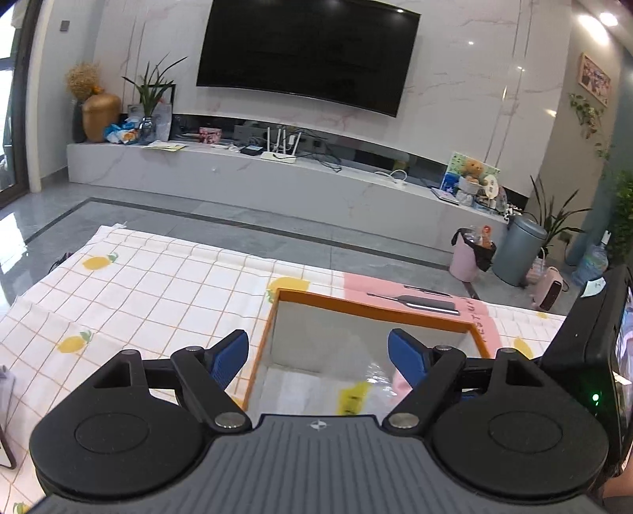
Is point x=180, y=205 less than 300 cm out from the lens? yes
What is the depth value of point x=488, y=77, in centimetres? Close to 131.7 cm.
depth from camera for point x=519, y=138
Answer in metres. Approximately 1.490 m.
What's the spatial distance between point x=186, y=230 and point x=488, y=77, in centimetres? It's about 193.7 cm.
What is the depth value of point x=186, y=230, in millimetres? That's 1318 mm.
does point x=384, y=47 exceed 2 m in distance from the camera no
